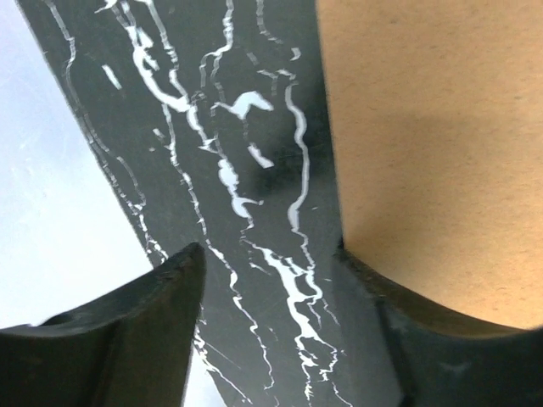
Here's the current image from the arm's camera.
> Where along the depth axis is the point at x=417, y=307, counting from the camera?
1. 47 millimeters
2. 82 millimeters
2
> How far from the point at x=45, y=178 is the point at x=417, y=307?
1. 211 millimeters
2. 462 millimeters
1
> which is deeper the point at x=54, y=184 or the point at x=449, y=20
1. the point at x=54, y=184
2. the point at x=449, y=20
1
